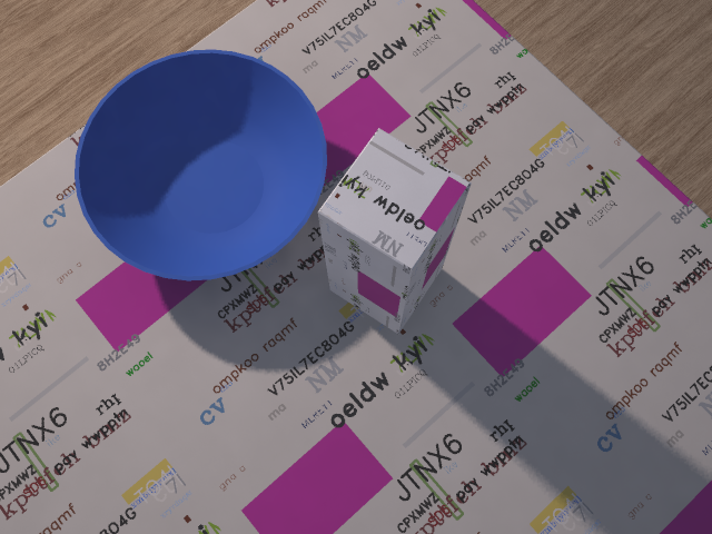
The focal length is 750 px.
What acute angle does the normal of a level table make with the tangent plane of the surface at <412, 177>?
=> 90 degrees
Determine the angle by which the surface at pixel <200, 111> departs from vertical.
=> 48 degrees
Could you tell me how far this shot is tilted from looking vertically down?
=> 17 degrees
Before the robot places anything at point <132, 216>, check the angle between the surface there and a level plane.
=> 44 degrees
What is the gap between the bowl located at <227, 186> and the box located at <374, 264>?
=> 0.03 metres
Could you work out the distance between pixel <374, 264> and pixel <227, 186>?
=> 0.19 metres
